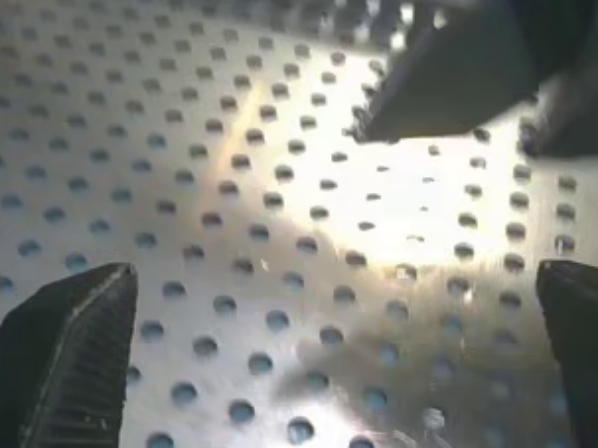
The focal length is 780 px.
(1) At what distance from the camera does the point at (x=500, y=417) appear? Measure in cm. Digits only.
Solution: 20
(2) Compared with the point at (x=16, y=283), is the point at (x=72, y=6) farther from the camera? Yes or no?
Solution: yes
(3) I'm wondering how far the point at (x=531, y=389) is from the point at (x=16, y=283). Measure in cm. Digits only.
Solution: 14
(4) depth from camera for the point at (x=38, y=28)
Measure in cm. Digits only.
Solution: 30
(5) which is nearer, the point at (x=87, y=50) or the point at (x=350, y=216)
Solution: point at (x=350, y=216)
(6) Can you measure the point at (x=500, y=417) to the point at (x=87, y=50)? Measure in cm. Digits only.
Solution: 20
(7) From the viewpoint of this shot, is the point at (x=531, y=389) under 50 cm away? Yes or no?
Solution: yes
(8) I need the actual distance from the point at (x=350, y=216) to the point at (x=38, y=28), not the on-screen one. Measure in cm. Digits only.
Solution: 15
